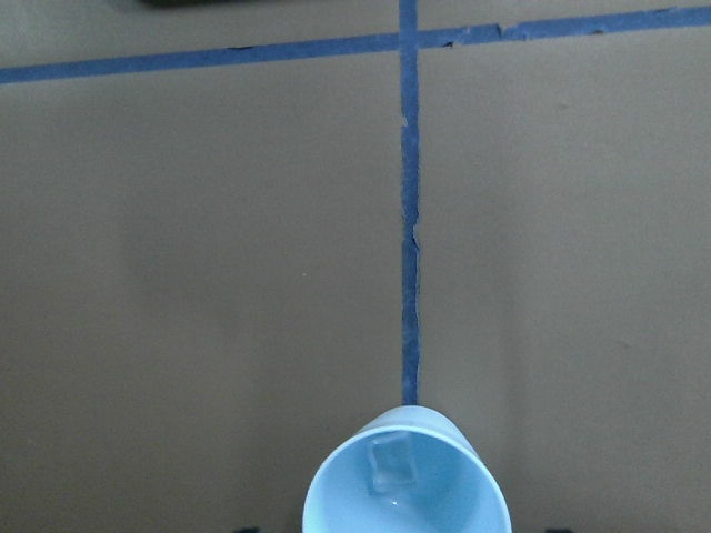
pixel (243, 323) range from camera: 28.9 cm
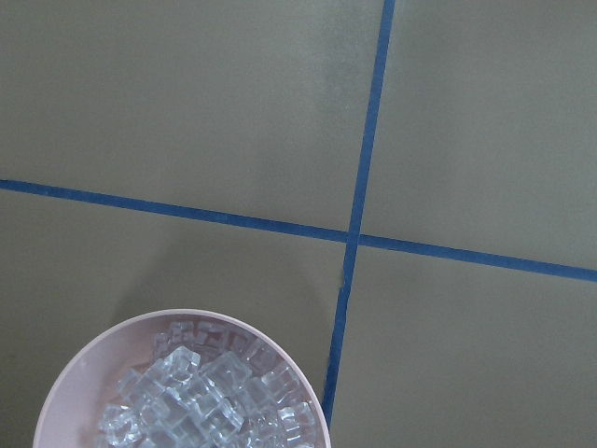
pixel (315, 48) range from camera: 40.6 cm
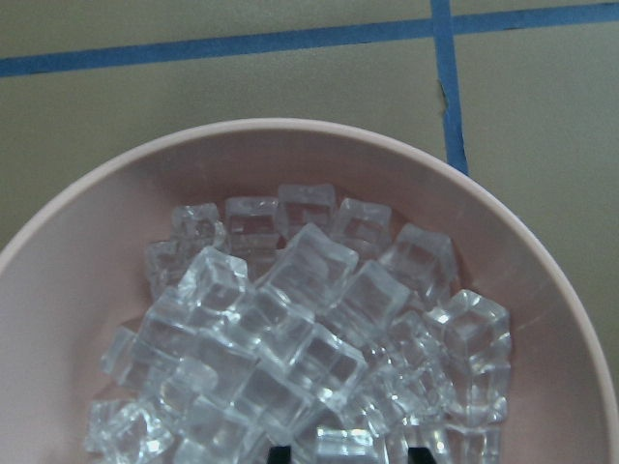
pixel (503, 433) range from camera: 17.4 cm
